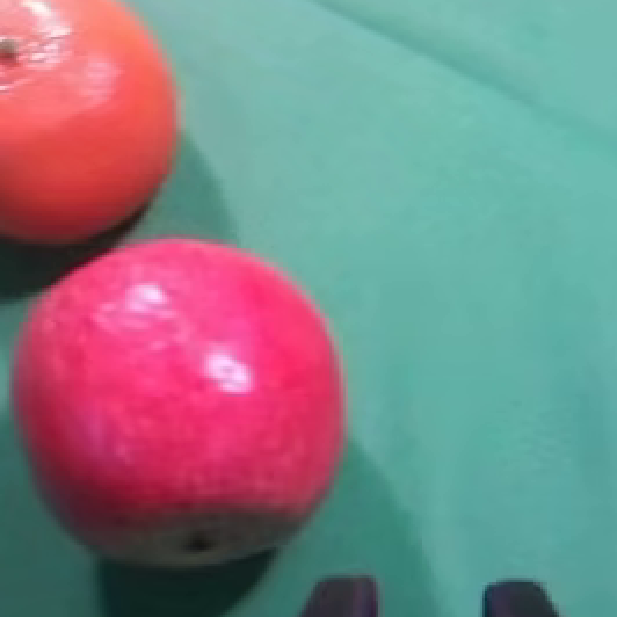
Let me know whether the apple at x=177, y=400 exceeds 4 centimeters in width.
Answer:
Yes
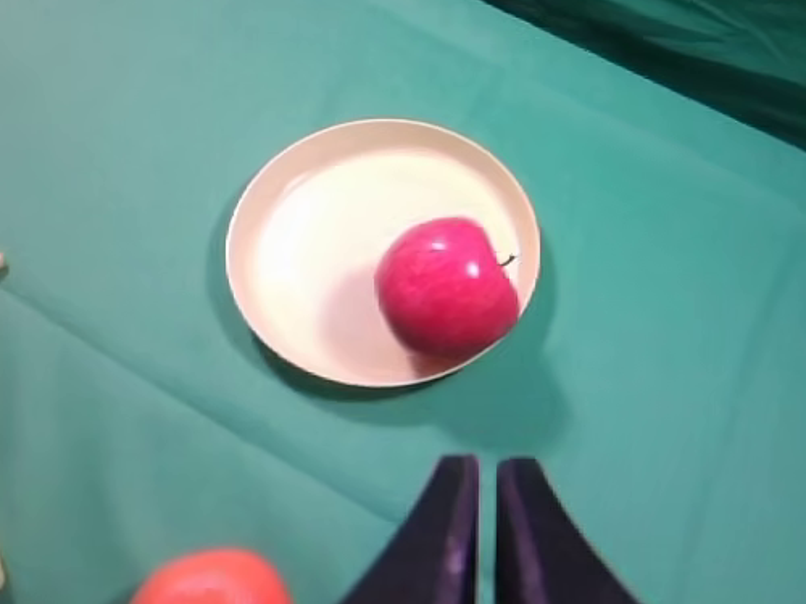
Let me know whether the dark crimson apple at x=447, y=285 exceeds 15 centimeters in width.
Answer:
No
